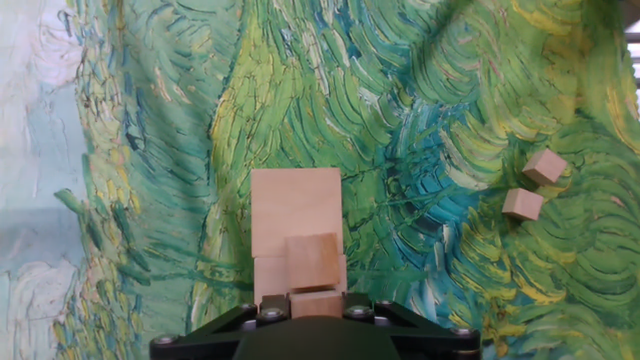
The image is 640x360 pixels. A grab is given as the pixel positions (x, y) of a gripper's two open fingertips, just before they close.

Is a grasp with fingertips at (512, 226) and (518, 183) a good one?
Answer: Yes

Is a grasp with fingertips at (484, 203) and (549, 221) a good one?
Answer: Yes

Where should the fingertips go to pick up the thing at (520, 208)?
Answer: [[493, 195], [543, 214]]

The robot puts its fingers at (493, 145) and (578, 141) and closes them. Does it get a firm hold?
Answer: No

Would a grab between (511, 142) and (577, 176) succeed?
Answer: Yes

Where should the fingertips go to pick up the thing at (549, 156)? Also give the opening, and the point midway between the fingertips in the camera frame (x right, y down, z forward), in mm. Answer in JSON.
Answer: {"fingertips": [[518, 152], [562, 183]], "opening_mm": 43, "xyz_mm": [178, -6, 371]}

